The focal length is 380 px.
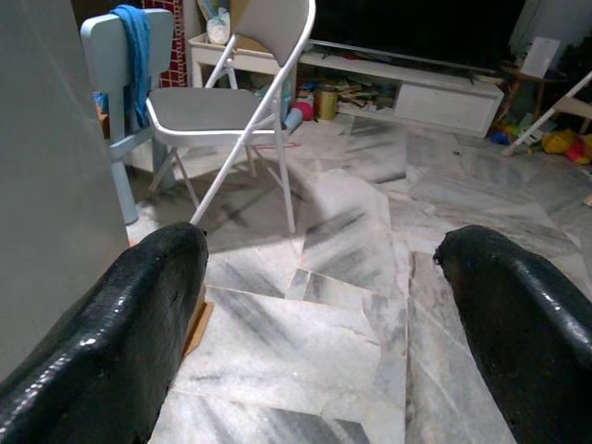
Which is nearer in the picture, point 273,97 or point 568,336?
point 568,336

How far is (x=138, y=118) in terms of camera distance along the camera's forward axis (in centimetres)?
115.6

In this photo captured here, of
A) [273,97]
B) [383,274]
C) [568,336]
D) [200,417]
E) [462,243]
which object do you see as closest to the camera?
[568,336]

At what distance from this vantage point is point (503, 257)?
7.4 cm

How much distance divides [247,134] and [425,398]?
81.1 cm

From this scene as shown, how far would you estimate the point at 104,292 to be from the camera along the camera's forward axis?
63mm

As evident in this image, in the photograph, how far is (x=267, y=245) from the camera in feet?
4.207

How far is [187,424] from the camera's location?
0.810 meters

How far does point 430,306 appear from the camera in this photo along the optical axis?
1.155m

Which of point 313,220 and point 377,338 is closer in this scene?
point 377,338

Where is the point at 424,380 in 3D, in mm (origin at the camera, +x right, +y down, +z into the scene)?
(328, 417, 955)

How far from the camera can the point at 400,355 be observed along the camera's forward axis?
1.003m

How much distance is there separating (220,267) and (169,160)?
18.46 inches

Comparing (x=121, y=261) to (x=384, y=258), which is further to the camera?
(x=384, y=258)

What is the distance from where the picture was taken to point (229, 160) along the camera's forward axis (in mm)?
1048

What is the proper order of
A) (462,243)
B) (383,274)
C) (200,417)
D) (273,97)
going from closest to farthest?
1. (462,243)
2. (200,417)
3. (273,97)
4. (383,274)

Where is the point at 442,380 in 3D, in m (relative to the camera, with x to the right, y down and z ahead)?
(0.379, 0.421, 0.962)

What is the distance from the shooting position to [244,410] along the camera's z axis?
0.844m

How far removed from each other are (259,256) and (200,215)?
0.246m

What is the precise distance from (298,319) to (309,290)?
115 millimetres

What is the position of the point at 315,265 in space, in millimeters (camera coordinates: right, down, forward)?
(67, 157, 1234)

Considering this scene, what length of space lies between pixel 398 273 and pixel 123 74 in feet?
3.374

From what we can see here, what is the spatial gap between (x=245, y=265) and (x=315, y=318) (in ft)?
0.938
